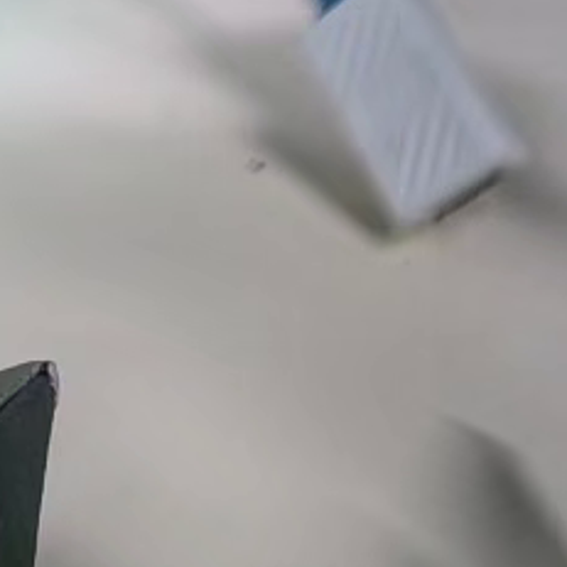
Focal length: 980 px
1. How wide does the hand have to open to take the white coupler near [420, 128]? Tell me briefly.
That'd be about 19 mm.
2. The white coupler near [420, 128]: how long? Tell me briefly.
close to 36 mm
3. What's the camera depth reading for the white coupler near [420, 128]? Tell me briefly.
Somewhere near 149 mm.
